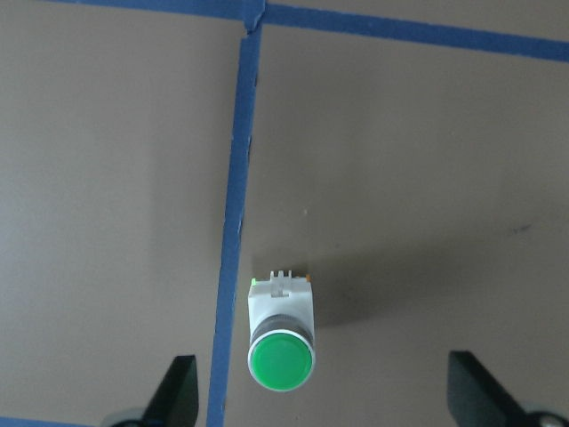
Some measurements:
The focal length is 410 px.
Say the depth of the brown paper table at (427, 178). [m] 0.213 m
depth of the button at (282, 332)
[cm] 16.3 cm
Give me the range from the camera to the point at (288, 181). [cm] 21.4 cm
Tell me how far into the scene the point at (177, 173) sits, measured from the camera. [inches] 8.4 in
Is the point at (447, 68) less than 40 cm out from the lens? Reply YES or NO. YES
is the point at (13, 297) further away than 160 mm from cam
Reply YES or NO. YES
